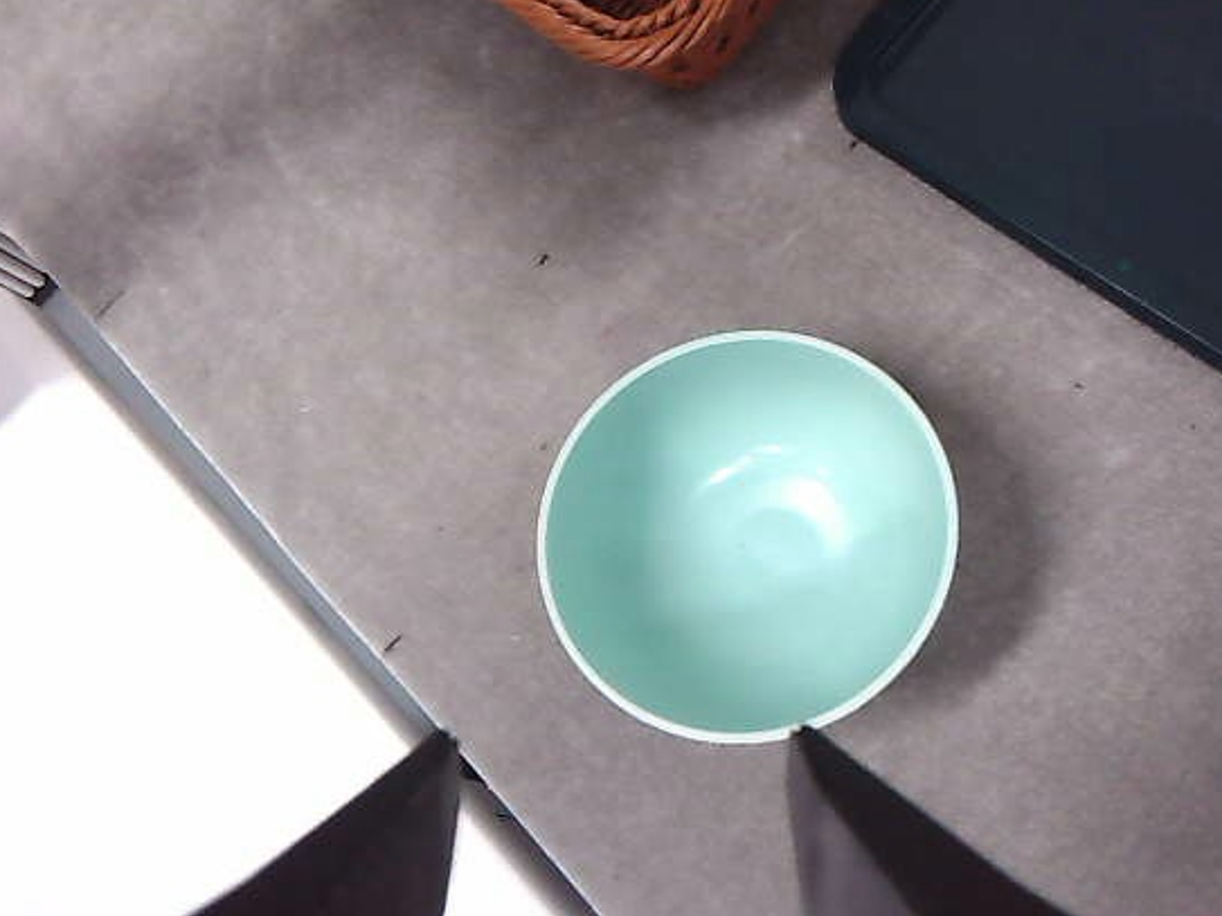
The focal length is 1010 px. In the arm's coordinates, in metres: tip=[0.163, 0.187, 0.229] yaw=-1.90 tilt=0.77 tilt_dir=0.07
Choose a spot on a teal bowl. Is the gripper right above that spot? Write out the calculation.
Teal bowl: pixel (748, 527)
Going straight down, the gripper lands at: (857, 826)
Gap right in the image ≈ -0.028 m
Gap up in the image ≈ 0.095 m
Image right, in the arm's axes = (cos(yaw), sin(yaw)) = (cos(-1.90), sin(-1.90)) = (-0.323, -0.946)
Image up, in the arm's axes = (-sin(yaw), cos(yaw)) = (0.946, -0.323)
Move = gap right × image right + gap up × image up = -0.028 × (-0.323, -0.946) + 0.095 × (0.946, -0.323) = (0.099, -0.004) m
New position = tip + move = (0.163, 0.187) + (0.099, -0.004) = (0.262, 0.183) m
Length of the move = √(0.099² + (-0.004)²) = 0.099 m
Lined up (within 0.02 m)? 0.099 ≥ 0.02, so no
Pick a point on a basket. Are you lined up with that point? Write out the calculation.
Basket: pixel (678, 32)
Going straight down, the gripper lands at: (857, 826)
Gap right in the image ≈ -0.032 m
Gap up in the image ≈ 0.243 m
Image right, in the arm's axes = (cos(yaw), sin(yaw)) = (cos(-1.90), sin(-1.90)) = (-0.323, -0.946)
Image up, in the arm's axes = (-sin(yaw), cos(yaw)) = (0.946, -0.323)
Move = gap right × image right + gap up × image up = -0.032 × (-0.323, -0.946) + 0.243 × (0.946, -0.323) = (0.240, -0.048) m
New position = tip + move = (0.163, 0.187) + (0.240, -0.048) = (0.403, 0.139) m
Length of the move = √(0.240² + (-0.048)²) = 0.245 m
Lined up (within 0.02 m)? 0.245 ≥ 0.02, so no
